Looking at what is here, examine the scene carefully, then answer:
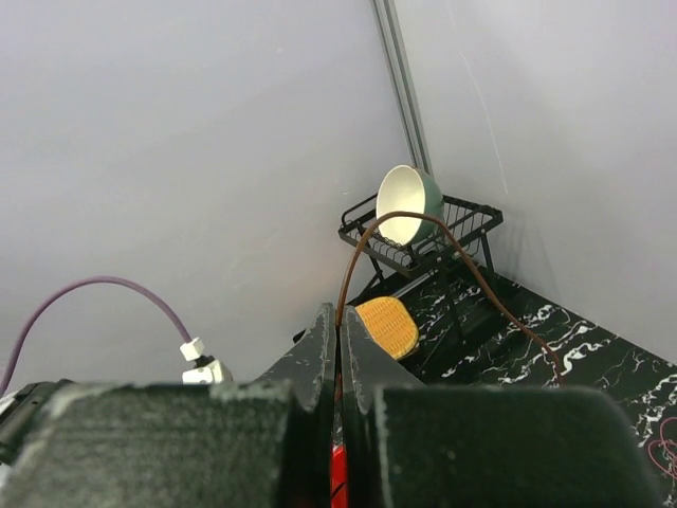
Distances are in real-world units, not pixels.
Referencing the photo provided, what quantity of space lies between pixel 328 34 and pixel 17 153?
550 millimetres

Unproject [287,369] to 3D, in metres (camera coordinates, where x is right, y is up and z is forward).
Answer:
(-0.012, -0.023, 0.087)

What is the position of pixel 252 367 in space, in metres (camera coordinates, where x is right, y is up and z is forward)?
(-0.205, -0.247, 0.938)

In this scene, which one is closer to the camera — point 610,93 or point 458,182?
point 610,93

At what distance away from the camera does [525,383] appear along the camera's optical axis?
70.5cm

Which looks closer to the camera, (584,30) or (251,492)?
(251,492)

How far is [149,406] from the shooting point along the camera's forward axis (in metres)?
0.033

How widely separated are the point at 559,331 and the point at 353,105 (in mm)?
586

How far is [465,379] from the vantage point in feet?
2.466

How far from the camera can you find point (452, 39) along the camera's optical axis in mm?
680

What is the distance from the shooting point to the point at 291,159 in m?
0.810

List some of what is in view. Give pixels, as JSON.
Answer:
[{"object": "brown cable", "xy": [482, 283]}]

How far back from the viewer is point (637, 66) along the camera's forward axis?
46.5cm

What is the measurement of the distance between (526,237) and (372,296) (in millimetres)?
358

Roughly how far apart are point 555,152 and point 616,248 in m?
0.171

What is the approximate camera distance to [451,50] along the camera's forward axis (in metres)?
0.694

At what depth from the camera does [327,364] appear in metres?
0.090

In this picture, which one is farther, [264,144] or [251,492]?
[264,144]
